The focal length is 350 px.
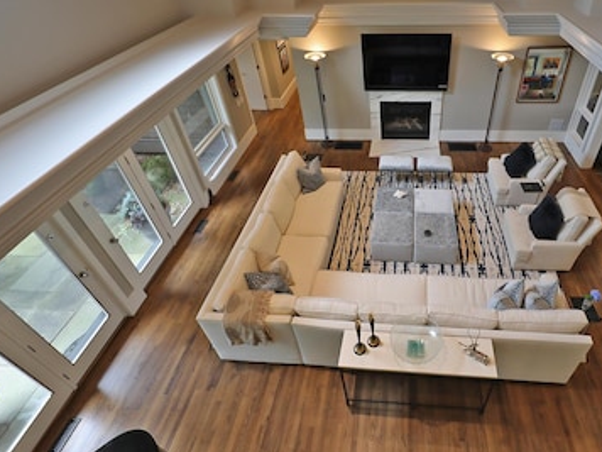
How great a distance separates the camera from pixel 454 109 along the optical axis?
5.98 metres

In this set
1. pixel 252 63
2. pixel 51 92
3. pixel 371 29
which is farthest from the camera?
pixel 252 63

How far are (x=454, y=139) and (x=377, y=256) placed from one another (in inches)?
133

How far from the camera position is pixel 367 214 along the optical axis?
5.27 meters

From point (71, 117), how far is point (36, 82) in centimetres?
82

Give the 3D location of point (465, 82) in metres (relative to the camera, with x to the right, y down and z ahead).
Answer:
(2.97, -2.57, 5.60)

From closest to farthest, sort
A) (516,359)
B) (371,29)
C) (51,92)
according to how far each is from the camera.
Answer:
(516,359)
(51,92)
(371,29)

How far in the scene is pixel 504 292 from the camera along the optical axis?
320cm

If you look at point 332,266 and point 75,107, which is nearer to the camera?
point 75,107

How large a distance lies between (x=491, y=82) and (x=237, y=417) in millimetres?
6071

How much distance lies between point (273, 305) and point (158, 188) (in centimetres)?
278

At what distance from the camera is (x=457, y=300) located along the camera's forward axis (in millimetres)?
3581

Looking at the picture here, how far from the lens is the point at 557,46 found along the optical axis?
15.7 ft

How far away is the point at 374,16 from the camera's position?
5.22 meters

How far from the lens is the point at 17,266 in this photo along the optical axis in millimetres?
3742

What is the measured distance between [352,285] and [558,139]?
17.1ft

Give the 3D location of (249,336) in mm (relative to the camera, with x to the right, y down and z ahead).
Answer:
(-380, 998, 3566)

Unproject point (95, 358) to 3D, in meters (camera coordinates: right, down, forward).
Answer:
(-1.97, 1.33, 4.40)

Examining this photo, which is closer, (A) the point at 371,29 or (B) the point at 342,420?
(B) the point at 342,420

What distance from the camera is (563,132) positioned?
5.69 m

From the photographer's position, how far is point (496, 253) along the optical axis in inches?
167

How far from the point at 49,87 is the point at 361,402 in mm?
4065

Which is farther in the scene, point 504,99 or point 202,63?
point 504,99
